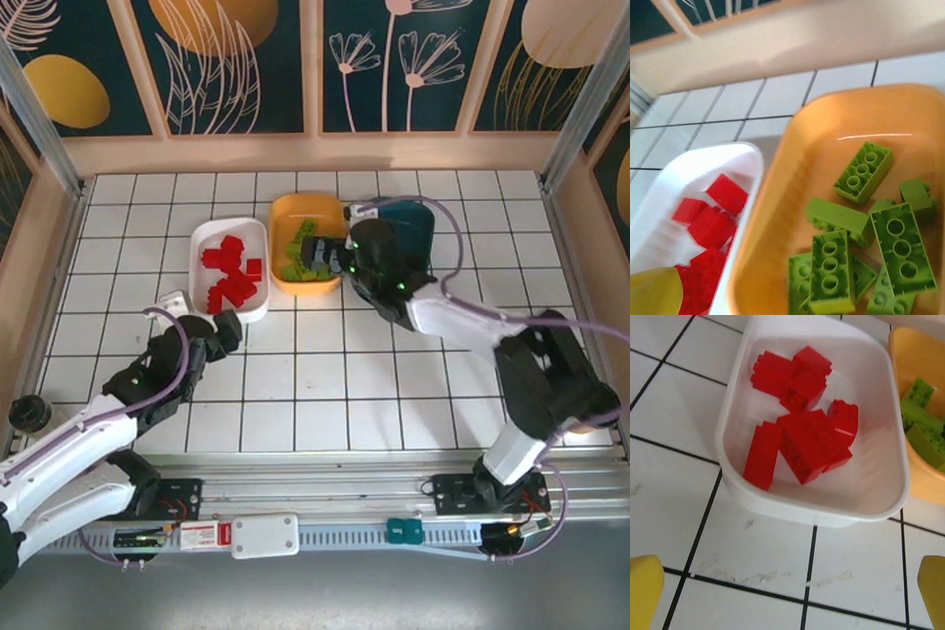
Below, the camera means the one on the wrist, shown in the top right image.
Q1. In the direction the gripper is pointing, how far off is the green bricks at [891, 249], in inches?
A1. Around 3.9 inches

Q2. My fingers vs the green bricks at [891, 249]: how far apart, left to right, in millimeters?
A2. Right: 56 millimeters

